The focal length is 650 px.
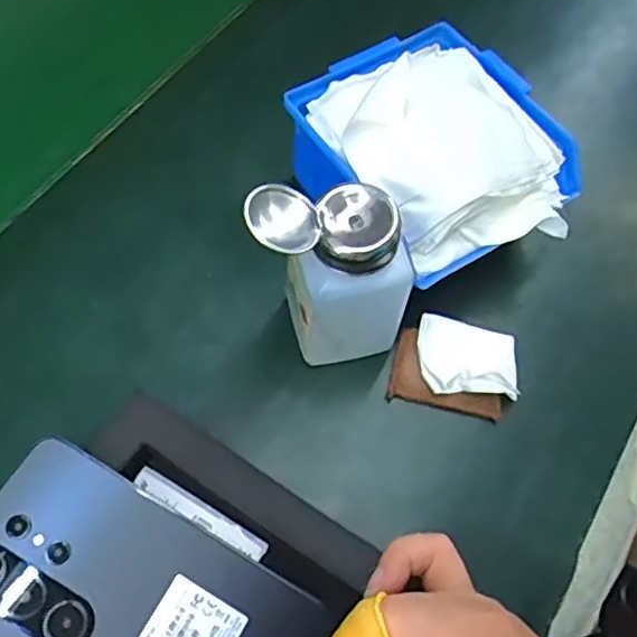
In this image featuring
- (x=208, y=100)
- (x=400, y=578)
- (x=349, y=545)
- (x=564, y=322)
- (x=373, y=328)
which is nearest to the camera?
(x=400, y=578)

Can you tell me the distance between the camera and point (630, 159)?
1.590 feet

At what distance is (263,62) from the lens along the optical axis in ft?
1.54

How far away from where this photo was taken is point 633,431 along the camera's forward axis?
1.153 ft

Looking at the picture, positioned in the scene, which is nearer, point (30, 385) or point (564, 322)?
point (30, 385)

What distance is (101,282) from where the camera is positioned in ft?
1.24

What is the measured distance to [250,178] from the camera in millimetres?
415

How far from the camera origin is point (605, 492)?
33.4 cm

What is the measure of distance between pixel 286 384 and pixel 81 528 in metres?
0.13

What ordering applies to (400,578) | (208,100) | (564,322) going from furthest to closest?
(208,100), (564,322), (400,578)

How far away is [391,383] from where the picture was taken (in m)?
0.35

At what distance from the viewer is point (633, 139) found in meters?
0.48

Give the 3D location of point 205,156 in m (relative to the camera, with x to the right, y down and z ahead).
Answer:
(-0.075, -0.107, 0.428)

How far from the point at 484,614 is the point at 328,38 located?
40.9 cm

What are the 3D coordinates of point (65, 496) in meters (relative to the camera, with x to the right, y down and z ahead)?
(-0.109, 0.077, 0.279)

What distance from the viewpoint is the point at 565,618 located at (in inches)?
12.09

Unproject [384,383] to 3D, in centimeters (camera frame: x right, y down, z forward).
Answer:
(3.6, 3.6, 35.7)

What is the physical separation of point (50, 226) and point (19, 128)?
97mm

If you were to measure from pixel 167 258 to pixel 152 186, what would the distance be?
57mm

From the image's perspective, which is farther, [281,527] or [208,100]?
[208,100]

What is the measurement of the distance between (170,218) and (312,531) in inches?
8.40

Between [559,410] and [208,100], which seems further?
[208,100]

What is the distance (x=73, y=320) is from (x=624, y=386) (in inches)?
12.31
